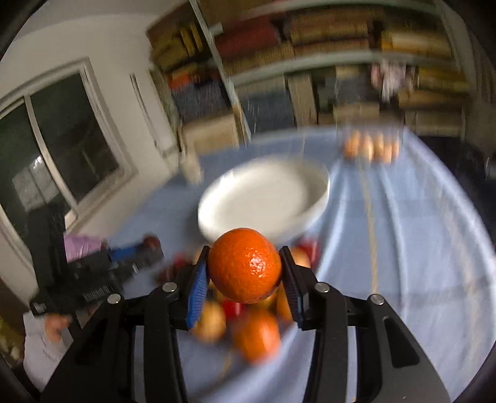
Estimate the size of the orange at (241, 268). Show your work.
Physical span ~ 4.2 cm
Endpoints: (218, 291), (270, 242)
Span in pixels = sqrt((270 - 218)**2 + (291 - 242)**2) = 71 px
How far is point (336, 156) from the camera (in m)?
0.45
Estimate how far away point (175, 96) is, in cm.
153.6
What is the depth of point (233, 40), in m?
0.94
